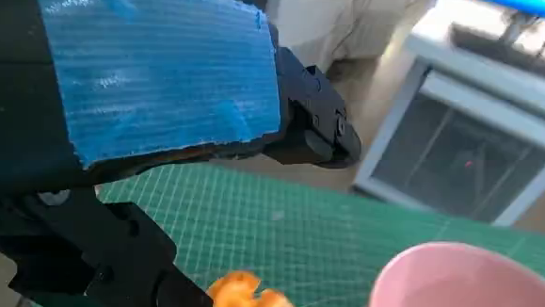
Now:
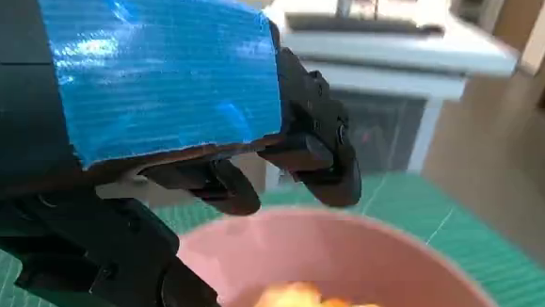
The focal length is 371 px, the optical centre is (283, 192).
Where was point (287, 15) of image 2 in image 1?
[453, 26]
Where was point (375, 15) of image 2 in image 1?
[539, 52]
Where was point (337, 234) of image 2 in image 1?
[514, 287]
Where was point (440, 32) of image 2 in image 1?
out of view
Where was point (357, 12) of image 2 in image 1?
[521, 44]
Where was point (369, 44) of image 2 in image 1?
[525, 84]
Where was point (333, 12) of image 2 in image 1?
[498, 37]
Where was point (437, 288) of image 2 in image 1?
out of view
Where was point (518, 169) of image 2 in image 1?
out of view
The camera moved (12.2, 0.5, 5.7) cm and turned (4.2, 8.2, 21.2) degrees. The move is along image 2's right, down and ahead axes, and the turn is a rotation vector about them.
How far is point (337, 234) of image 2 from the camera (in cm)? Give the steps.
Same point in image 1: (514, 287)
Lens distortion: small
With the camera's turn undone = (514, 287) rotated by (-4.2, -8.2, -21.2) degrees = (471, 232)
Disparity in x = 471 − 337 = 134 px
Pixels from centre = 471 − 283 = 188 px
Depth = (focal length × move right − pixels from centre × move ahead) / disparity = (371 × 12.2 − 188 × 5.7) / 134 = (4526.2 − 1071.6) / 134 = 3454.6 / 134 = 25.8 cm
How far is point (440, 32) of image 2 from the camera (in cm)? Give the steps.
Same point in image 1: out of view, so can't triangulate
Estimated depth ≈ 103.9 cm
